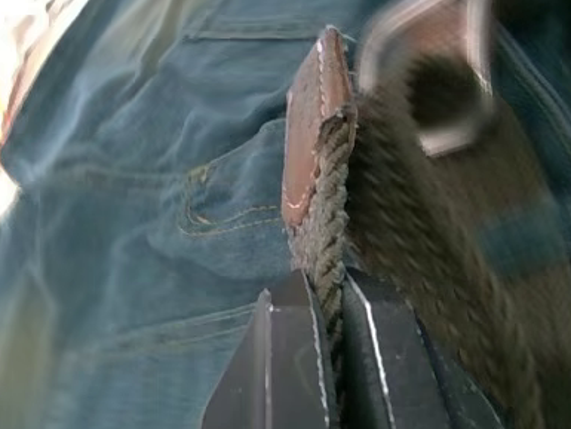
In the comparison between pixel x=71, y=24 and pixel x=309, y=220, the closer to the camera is pixel x=309, y=220.
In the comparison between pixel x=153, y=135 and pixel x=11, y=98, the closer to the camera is pixel x=153, y=135.
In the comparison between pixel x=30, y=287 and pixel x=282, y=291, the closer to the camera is pixel x=282, y=291.
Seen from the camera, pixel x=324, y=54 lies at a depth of 4 inches.
